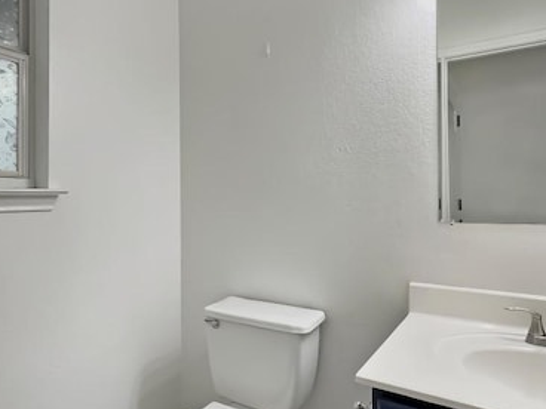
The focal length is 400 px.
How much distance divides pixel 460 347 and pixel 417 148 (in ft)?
2.01

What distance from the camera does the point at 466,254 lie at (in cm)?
127

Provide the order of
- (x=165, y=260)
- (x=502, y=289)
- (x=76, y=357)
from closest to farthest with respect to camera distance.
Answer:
1. (x=502, y=289)
2. (x=76, y=357)
3. (x=165, y=260)

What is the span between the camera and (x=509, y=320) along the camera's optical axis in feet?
3.88

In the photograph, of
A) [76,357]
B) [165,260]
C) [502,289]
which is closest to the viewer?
[502,289]

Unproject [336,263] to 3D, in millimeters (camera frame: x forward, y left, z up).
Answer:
(1489, -230, -215)

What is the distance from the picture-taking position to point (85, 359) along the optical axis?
1.48 m

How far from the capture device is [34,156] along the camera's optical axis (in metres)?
1.39

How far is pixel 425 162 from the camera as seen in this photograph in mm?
1314

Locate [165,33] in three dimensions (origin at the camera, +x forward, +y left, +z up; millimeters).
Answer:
(1792, 490, 778)

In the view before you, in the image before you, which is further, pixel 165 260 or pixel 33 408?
pixel 165 260

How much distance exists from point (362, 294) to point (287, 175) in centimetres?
53

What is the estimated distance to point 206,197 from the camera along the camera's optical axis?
70.6 inches

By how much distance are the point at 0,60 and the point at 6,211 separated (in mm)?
515

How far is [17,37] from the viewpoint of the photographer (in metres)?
1.38

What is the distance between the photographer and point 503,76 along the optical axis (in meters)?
1.22

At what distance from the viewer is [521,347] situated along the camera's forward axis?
3.46ft

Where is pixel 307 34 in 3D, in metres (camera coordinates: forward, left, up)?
(1.52, -0.13, 0.65)

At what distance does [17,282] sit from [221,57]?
1.17 meters

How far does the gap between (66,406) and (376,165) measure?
4.58ft

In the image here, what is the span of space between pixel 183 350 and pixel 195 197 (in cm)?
73

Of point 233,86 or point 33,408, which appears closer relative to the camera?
point 33,408

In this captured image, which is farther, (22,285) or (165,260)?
(165,260)
